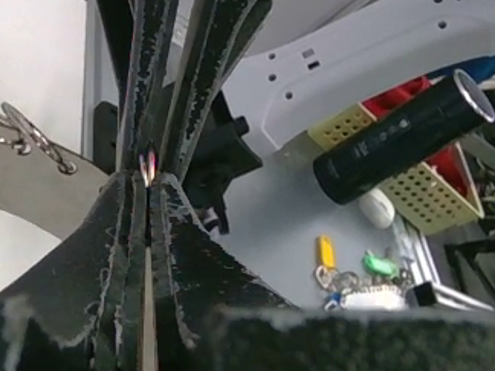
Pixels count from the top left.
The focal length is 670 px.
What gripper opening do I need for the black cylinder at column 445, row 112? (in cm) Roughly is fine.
My estimate is 7 cm.
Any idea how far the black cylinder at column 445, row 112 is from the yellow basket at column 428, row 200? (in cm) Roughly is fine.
Somewhere around 21 cm.
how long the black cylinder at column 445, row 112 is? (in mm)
214 mm or so.
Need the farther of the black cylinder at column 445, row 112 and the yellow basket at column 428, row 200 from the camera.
Probably the yellow basket.
